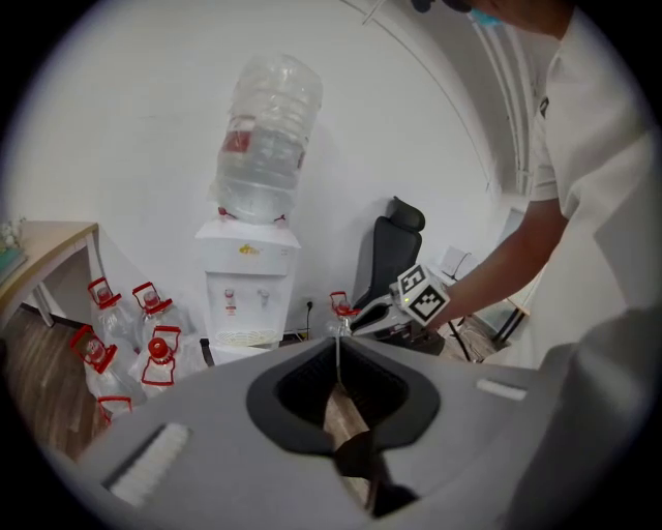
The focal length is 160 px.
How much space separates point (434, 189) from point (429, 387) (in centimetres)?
140.9

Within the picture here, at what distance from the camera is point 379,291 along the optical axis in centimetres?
93.5

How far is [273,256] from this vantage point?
437mm

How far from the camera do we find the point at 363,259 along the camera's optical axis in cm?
102.1

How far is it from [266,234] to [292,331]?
832mm

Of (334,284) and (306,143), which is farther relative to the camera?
(334,284)

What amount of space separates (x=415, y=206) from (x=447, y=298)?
3.302ft

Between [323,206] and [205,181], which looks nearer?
[205,181]

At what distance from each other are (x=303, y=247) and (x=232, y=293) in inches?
17.32

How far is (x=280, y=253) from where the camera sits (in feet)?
1.460

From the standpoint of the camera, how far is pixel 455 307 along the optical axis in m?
0.246

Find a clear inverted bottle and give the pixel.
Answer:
[267, 140]

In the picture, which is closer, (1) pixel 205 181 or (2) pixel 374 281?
(1) pixel 205 181

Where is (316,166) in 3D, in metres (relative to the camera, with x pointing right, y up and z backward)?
(-0.077, 0.437, -0.632)

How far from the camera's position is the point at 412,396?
0.041m

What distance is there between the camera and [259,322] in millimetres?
556

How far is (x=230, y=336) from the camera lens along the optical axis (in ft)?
1.642

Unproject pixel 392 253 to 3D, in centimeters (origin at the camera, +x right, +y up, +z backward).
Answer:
(36.8, 6.3, -93.1)

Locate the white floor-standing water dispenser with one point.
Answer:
(249, 285)
